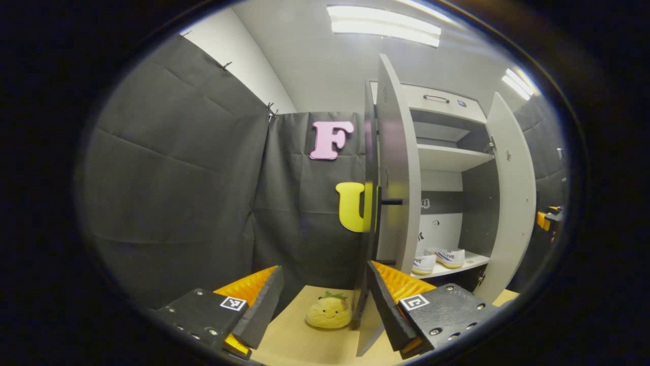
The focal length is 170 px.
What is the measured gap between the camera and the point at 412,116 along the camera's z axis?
53.3 cm

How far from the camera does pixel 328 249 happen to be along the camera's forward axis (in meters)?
0.92

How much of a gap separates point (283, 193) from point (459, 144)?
1127 mm

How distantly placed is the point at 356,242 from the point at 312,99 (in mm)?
2840

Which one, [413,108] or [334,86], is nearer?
[413,108]

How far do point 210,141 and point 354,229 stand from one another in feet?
3.21

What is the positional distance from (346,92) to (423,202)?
2524 mm

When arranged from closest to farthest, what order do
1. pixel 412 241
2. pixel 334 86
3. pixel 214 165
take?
pixel 412 241
pixel 214 165
pixel 334 86

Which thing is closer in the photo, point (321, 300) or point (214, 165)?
point (321, 300)

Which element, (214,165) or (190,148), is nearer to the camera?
(190,148)

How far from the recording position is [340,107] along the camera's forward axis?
279.1 centimetres

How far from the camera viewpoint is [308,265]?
909 millimetres

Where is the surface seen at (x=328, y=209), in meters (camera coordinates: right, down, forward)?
(0.027, 0.170, 0.980)

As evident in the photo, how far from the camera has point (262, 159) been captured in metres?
1.12

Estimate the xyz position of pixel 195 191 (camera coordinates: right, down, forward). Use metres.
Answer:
(-0.611, 0.033, 0.591)

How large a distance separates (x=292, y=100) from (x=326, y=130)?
2.17 m

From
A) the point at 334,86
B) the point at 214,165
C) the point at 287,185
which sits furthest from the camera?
the point at 334,86

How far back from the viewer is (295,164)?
109.5 cm

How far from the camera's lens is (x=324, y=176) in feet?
3.45

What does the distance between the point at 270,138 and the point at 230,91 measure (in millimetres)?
540

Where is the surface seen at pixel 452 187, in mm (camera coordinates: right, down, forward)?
(638, 12, 628)

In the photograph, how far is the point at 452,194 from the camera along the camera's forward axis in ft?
2.04

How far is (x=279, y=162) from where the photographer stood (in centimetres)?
110.1
